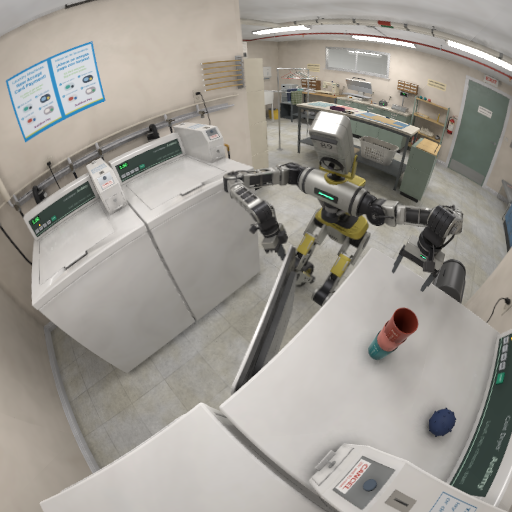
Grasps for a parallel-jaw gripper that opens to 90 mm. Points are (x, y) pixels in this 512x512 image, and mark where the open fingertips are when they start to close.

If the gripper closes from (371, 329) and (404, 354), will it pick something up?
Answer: No

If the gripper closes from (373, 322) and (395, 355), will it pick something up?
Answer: No

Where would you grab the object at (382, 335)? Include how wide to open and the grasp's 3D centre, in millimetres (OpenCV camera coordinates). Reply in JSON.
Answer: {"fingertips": [[380, 321], [403, 347]], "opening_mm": 75, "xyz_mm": [269, 156, 381]}

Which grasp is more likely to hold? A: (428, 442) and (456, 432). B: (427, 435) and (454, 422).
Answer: B

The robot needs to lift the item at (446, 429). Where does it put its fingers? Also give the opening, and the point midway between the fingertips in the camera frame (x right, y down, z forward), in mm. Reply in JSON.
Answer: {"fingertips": [[439, 405], [440, 440]], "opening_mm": 87, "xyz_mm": [415, 375, 297]}

